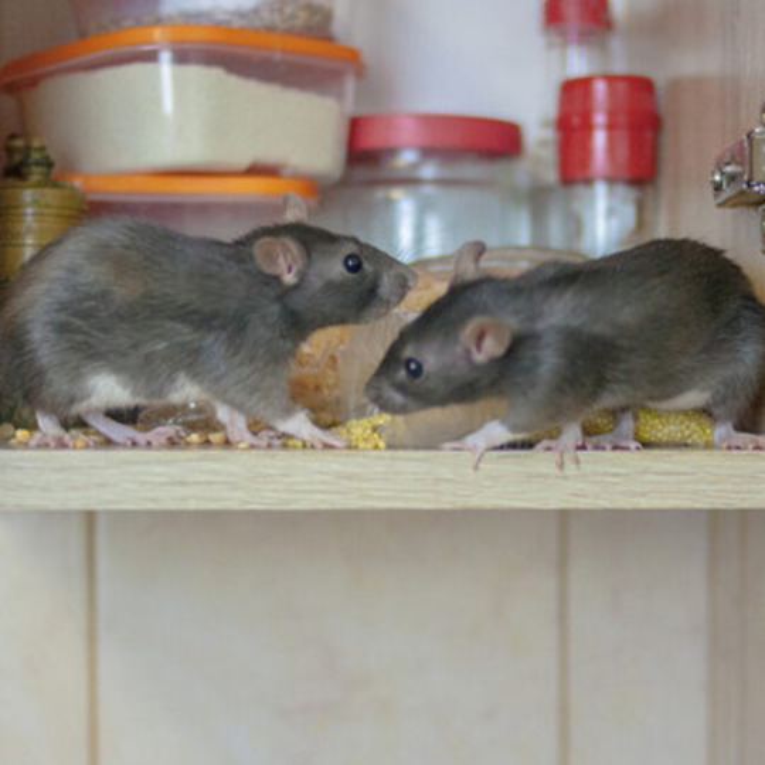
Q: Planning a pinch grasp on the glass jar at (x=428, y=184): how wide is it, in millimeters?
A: 118 mm
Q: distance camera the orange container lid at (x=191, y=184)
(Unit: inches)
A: 47.3 in
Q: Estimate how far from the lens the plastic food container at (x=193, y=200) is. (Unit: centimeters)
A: 121.4 cm
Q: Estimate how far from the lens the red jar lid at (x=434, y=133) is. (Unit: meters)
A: 1.271 m
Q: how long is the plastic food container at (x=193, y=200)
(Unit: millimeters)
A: 147 mm
